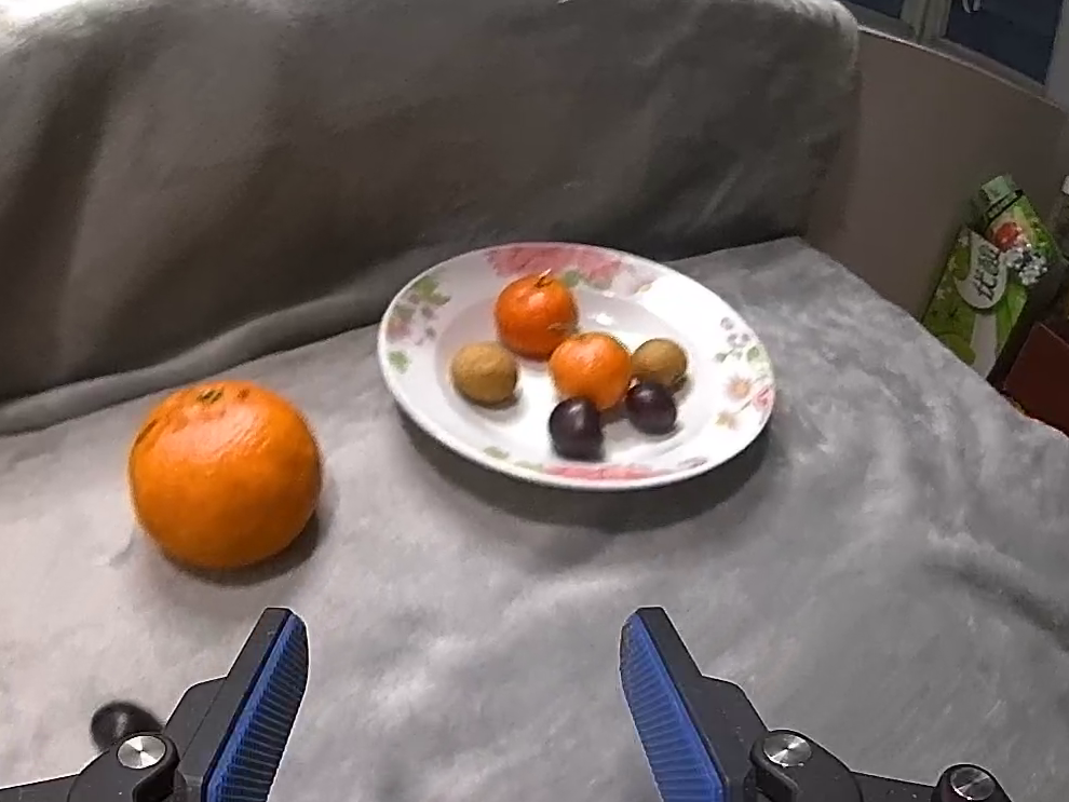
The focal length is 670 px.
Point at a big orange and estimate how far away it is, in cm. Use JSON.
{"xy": [221, 460], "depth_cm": 20.5}
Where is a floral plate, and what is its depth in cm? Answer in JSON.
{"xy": [624, 295], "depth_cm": 34.0}
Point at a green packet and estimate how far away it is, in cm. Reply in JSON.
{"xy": [977, 299], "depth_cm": 59.1}
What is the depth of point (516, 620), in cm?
22.1
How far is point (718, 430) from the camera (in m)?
0.263
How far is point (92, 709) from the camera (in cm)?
18.6
